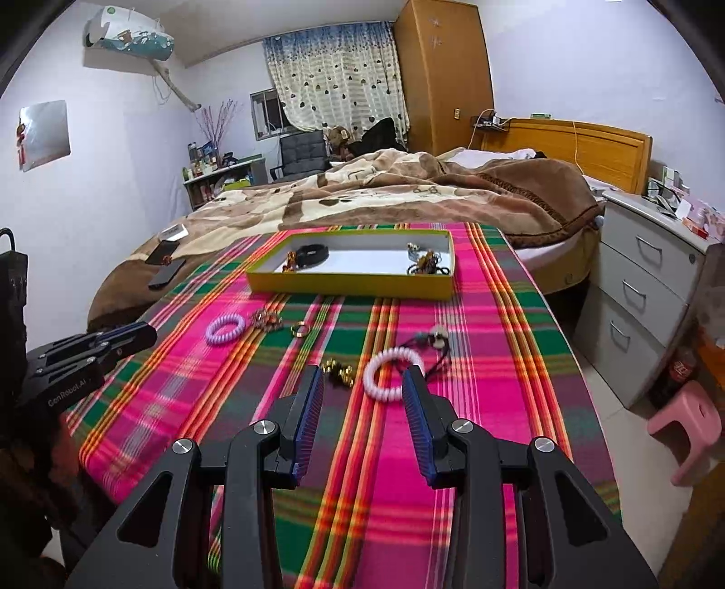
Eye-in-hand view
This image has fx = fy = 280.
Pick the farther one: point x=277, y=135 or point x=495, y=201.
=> point x=277, y=135
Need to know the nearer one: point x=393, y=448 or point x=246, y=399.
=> point x=393, y=448
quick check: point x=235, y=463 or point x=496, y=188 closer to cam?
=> point x=235, y=463
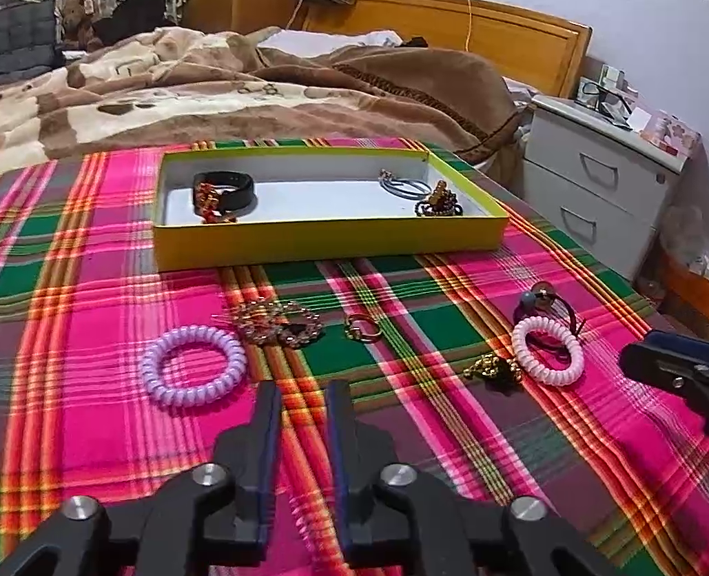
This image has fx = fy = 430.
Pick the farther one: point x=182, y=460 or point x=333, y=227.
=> point x=333, y=227
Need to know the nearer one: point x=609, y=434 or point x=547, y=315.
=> point x=609, y=434
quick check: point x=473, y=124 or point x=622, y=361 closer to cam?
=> point x=622, y=361
